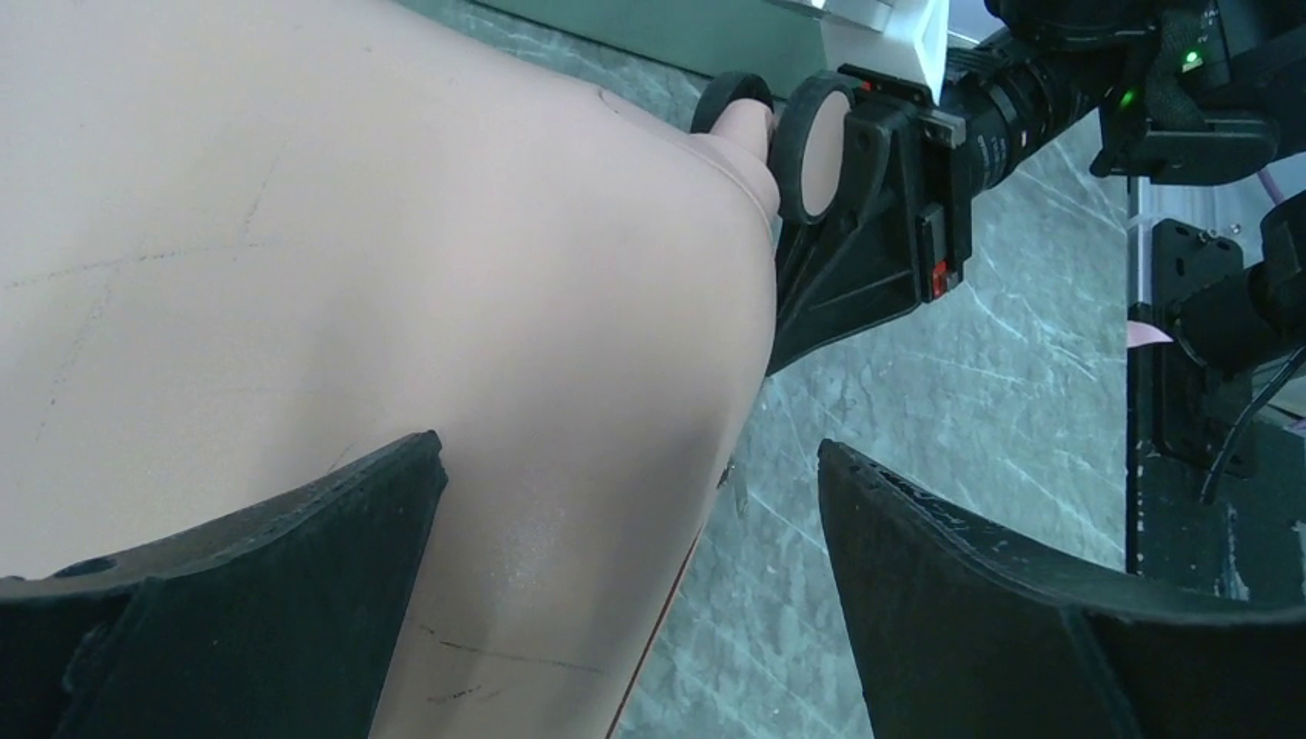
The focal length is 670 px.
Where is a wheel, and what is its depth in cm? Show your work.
Location: (736, 85)
Edges: (694, 111), (765, 85)
Apparent span = √((765 − 694)² + (111 − 85)²) = 76 px
Real span ≈ 3.0 cm
Depth = focal length × real span / apparent span = 670 × 3.0 / 76 = 26.4 cm
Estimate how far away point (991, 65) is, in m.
0.279
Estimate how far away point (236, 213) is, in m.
0.175
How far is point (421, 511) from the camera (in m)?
0.140
